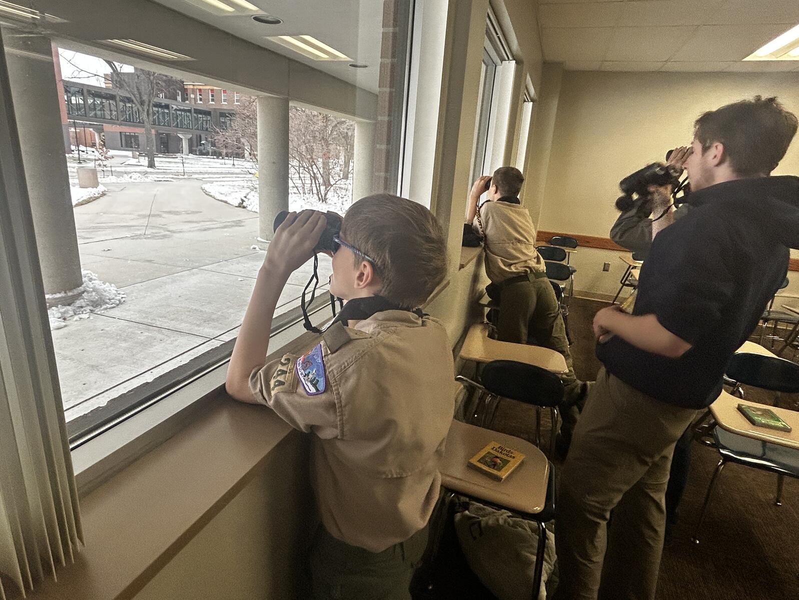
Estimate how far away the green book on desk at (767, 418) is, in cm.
163.6
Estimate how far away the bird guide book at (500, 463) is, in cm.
131.6
